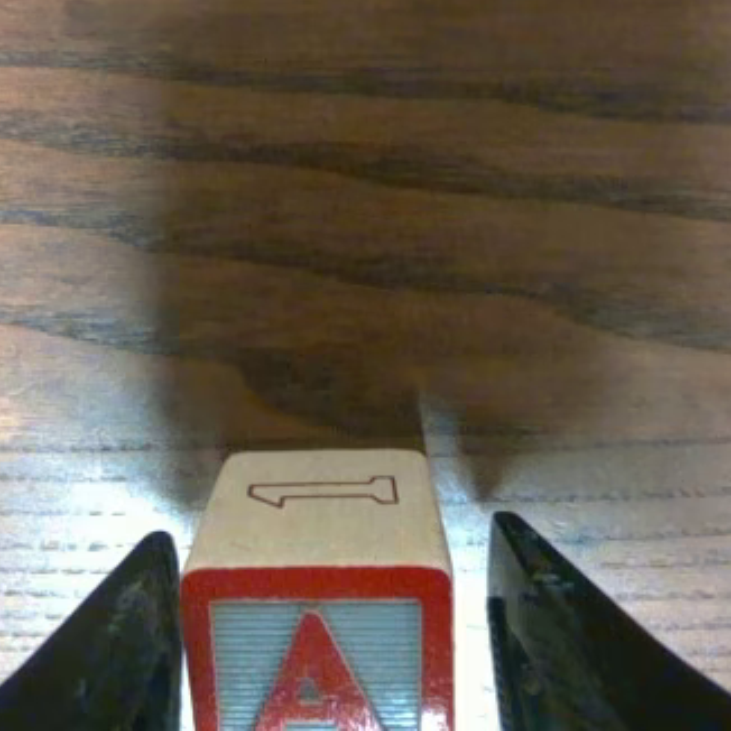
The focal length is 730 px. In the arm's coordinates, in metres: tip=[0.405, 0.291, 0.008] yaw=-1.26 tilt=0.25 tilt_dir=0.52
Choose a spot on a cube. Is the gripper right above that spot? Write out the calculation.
Cube: at (315, 606)
Where the gripper would land: (314, 591)
Gap right in the picture ≈ 0.001 m
Gap up in the picture ≈ 0.008 m (measured in the arm's xy plane; from this camera angle, the point appears below the landing spot)
Picture right, in the arm's axes = (cos(yaw), sin(yaw)) = (cos(-1.26), sin(-1.26)) = (0.306, -0.952)
Picture up, in the arm's axes = (-sin(yaw), cos(yaw)) = (0.952, 0.306)
Move = gap right * picture right + gap up * picture up = 0.001 * (0.306, -0.952) + 0.008 * (0.952, 0.306) = (0.008, 0.001) m
Goal = tip + move = (0.405, 0.291) + (0.008, 0.001) = (0.413, 0.292) m
Length of the move = sqrt(0.008^2 + 0.001^2) = 0.008 m
Lined up (within 0.02 m)? 0.008 < 0.02, so yes
